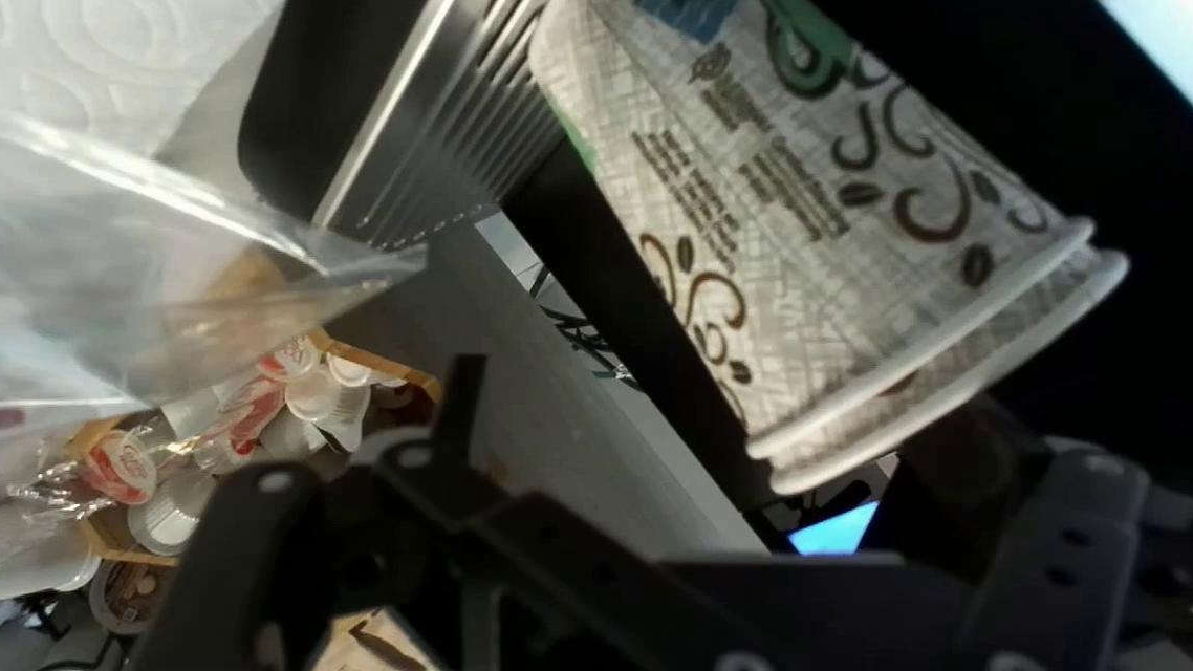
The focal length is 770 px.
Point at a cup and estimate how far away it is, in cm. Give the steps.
Location: (163, 520)
Opposite edges: (146, 546), (189, 467)
Apparent size = sqrt((189 - 146)^2 + (546 - 467)^2) = 90 px
True size: about 4.2 cm
Depth = focal length * true size / apparent size = 770 * 4.2 / 90 = 35.9 cm
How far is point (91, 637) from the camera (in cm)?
43.5
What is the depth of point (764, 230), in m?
0.166
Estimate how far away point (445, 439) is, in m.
0.124
